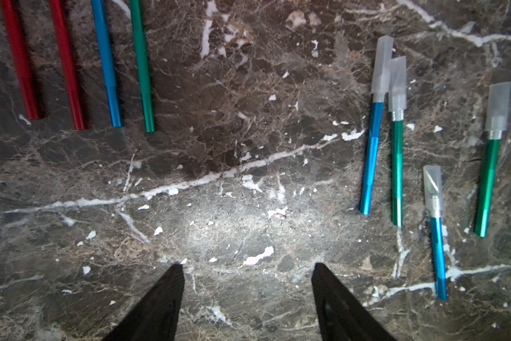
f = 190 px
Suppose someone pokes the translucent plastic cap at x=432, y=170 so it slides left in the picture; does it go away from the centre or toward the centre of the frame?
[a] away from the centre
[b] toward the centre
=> [b] toward the centre
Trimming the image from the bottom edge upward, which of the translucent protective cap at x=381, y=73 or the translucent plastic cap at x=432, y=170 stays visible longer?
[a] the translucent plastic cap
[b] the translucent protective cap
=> [b] the translucent protective cap
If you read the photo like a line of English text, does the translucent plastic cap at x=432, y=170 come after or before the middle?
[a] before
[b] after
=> [b] after
